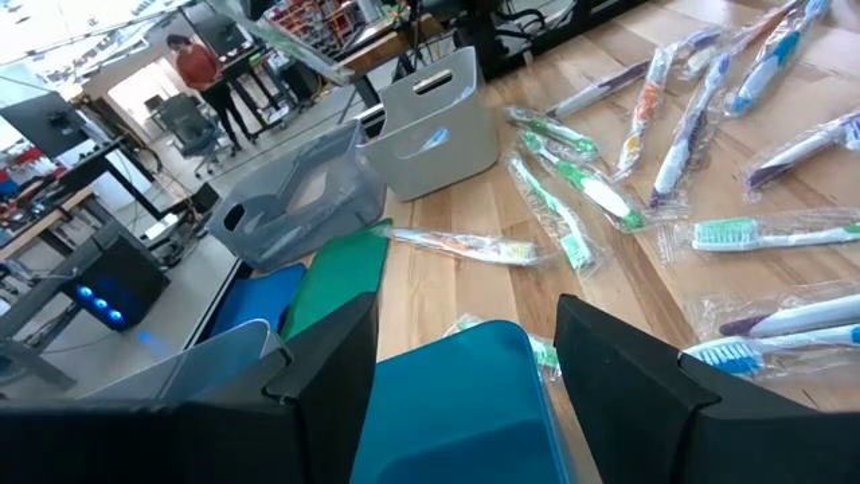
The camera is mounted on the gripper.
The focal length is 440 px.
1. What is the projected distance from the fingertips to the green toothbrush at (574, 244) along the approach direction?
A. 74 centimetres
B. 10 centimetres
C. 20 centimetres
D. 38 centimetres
C. 20 centimetres
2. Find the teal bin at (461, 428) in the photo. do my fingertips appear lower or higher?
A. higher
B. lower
A. higher
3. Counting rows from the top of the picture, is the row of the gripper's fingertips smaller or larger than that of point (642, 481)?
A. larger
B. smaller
B. smaller
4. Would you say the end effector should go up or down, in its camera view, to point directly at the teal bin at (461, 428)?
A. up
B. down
B. down
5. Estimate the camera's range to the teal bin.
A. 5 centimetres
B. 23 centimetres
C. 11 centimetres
B. 23 centimetres
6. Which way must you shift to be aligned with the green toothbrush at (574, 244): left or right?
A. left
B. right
B. right
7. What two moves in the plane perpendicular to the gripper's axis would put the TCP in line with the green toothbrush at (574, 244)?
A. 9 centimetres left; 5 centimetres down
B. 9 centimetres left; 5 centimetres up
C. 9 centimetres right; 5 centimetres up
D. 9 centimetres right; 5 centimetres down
D. 9 centimetres right; 5 centimetres down
